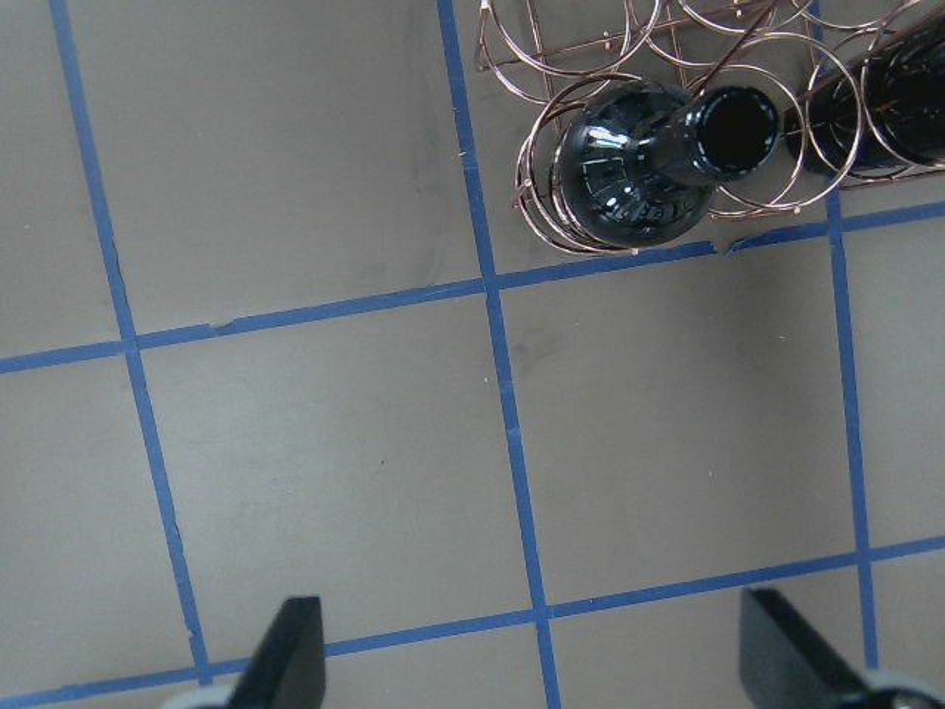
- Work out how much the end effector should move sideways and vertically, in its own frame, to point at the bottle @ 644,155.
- right: 53 mm / up: 126 mm
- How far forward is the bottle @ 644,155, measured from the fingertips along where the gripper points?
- 118 mm
